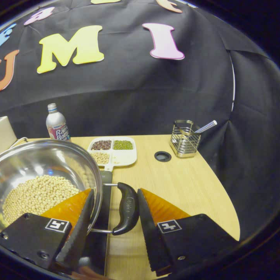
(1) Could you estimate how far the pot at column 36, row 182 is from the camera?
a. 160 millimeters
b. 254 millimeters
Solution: a
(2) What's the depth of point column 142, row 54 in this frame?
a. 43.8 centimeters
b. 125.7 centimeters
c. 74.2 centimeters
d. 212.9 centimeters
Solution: a
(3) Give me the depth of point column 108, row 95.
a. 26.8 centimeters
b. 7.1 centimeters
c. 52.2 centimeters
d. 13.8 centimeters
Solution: c
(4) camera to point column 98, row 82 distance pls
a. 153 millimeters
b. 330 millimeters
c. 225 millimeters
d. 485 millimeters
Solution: d
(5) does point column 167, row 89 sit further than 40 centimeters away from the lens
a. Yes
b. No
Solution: a
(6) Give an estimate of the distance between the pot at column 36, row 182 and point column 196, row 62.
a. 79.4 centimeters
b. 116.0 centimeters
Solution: a
